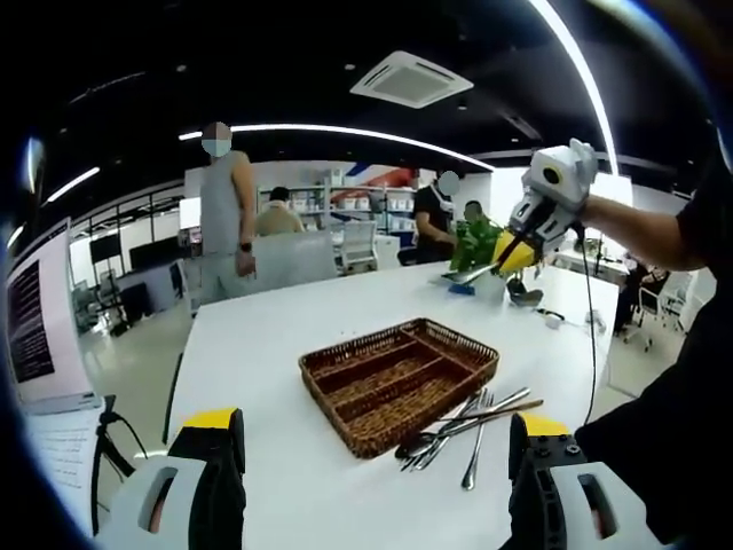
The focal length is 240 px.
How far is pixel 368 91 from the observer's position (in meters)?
1.727

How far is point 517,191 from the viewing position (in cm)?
420.9

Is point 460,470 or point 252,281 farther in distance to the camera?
point 252,281

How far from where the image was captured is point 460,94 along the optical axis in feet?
6.578

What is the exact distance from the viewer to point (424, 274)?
1293 millimetres

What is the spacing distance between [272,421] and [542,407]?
1.630 feet

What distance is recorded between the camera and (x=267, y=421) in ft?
1.133

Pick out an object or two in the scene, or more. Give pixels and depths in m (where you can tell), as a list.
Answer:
- single metal utensil [467,274]
- brown wicker basket [401,378]: 0.418 m
- white table [286,332]: 0.675 m

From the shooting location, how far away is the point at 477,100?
6.844 feet

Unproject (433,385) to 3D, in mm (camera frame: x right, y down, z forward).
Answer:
(103, 174, 443)

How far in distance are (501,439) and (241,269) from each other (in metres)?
1.304

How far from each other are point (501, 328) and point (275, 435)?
25.80 inches

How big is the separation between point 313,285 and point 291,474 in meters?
0.947

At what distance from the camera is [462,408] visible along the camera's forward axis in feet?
1.255

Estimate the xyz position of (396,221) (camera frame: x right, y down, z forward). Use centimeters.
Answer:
(34.3, -156.1, 492.5)

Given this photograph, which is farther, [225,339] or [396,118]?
[396,118]

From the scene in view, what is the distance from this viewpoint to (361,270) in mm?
2939
